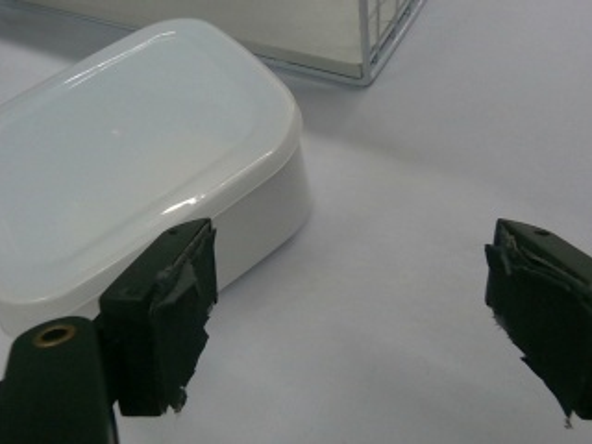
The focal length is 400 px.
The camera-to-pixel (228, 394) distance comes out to 0.165 m.
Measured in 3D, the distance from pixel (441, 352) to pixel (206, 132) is 0.125 m.
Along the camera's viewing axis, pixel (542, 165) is 0.187 m out.
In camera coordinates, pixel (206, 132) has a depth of 0.154 m.
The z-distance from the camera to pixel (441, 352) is 0.156 m.
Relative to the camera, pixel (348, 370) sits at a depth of 0.159 m.
